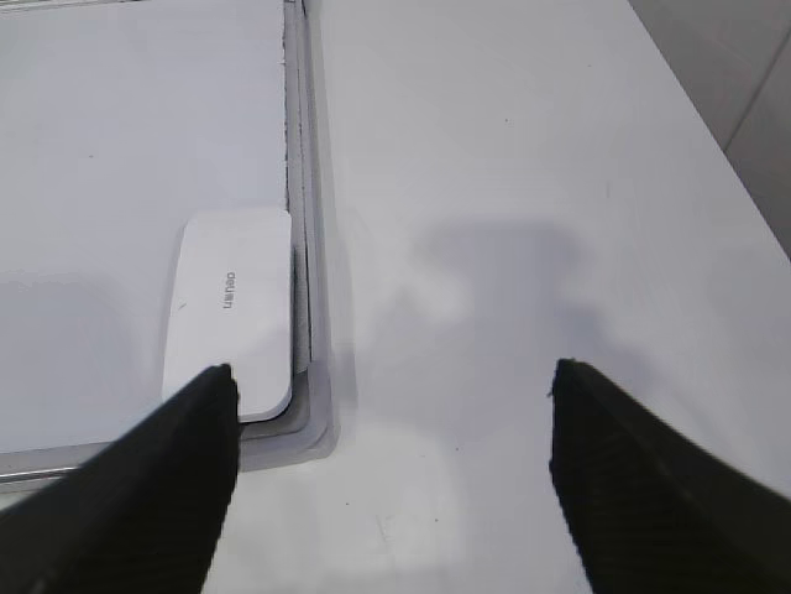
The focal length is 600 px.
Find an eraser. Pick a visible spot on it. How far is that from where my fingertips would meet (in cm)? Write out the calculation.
Where the fingertips would meet: pixel (392, 401), depth ≈ 12.1 cm
Eraser: pixel (232, 312), depth ≈ 29.3 cm
Forward = object depth - fingertip depth = 29.3 - 12.1 = 17.2 cm
Right of the fingertips ≈ -7.9 cm
Down from the fingertips ≈ -0.7 cm
Total distance = √(forward² + right² + down²) = √(17.2² + (-7.9)² + (-0.7)²) = 18.9 cm
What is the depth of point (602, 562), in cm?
9.7
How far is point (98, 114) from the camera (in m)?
0.445
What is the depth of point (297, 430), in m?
0.289
